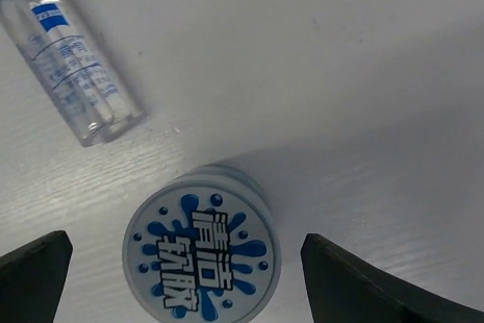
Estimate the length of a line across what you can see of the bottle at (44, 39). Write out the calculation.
Actual size ≈ 3.5 cm
Opposite edges: (23, 54), (79, 17)
Size in pixels = √((79 − 23)² + (54 − 17)²) = 67 px
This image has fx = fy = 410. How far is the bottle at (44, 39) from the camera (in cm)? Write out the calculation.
Distance = focal length × actual size / size in pixels = 410 × 3.5 / 67 = 21.4 cm
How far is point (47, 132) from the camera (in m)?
0.234
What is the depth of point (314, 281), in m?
0.134
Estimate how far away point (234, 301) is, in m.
0.160
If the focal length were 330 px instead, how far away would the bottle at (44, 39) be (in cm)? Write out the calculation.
Distance = focal length × actual size / size in pixels = 330 × 3.5 / 67 = 17.2 cm
